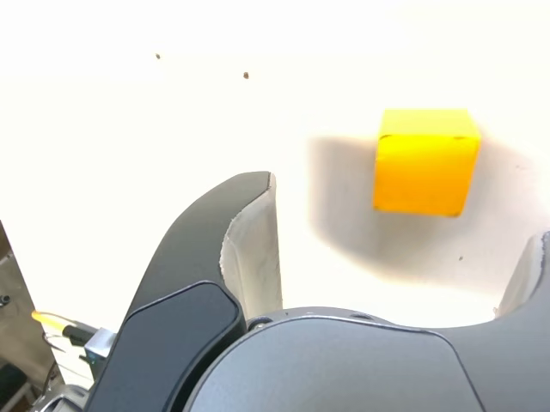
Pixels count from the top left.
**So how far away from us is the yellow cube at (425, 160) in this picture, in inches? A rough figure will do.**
6 inches

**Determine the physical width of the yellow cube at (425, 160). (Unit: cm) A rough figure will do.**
4 centimetres

